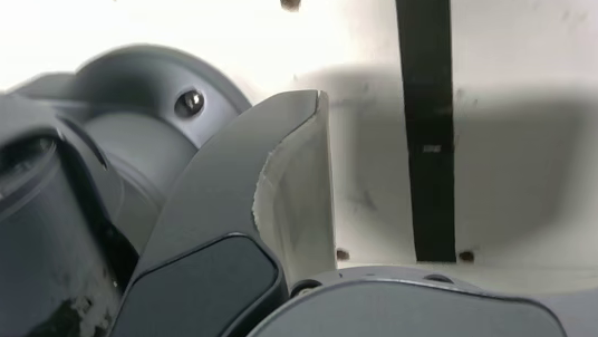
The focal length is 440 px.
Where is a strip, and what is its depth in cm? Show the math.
Location: (426, 107)
Edge pixels: (404, 107), (452, 105)
Span in pixels = sqrt((452 - 404)^2 + (107 - 105)^2) = 48 px
Physical span: about 2.0 cm
Distance = focal length * physical span / span in pixels = 440 * 2.0 / 48 = 18.3 cm
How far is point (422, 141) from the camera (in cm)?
19.1
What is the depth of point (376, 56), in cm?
17.6
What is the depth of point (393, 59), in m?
0.17
